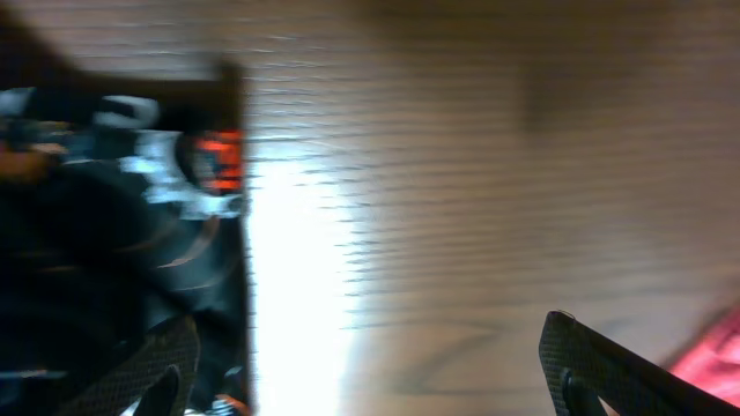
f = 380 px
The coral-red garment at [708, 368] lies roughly 238 millimetres from the fingertips.
